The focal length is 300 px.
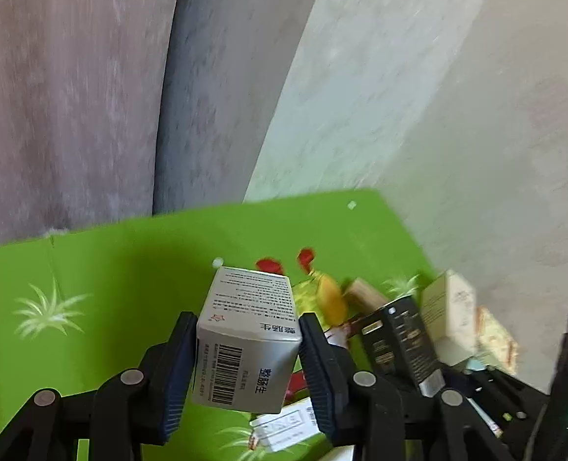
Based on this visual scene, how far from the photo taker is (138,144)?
1.360 feet

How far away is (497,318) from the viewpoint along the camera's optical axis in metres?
0.325

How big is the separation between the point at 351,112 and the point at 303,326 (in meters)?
0.282

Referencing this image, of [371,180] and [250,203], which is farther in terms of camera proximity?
[371,180]

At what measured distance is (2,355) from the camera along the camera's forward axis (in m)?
0.145

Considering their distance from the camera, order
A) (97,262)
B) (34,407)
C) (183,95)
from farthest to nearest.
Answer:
(183,95), (97,262), (34,407)

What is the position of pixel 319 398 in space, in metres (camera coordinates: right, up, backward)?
(0.011, -0.048, -0.077)

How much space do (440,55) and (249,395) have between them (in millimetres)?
406

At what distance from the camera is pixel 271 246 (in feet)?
1.056

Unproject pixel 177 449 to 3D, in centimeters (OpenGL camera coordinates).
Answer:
(-7.2, -15.9, -16.6)

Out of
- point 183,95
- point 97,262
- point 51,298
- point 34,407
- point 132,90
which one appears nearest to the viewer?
point 34,407

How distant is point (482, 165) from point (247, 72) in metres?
0.308

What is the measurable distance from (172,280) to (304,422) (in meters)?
0.166

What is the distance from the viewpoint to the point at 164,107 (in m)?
0.565

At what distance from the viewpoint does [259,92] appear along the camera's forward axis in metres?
0.285

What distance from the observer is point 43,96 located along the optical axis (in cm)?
29.0

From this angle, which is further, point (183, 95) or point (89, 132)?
point (183, 95)

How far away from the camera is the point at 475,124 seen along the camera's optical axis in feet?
1.037

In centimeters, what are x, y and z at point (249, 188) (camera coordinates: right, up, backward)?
(-3.9, 4.9, -34.5)

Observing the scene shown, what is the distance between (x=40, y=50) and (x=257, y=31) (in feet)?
0.922

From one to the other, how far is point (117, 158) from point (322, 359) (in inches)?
18.45

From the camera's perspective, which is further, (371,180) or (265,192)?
(371,180)

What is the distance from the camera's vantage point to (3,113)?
0.251 metres
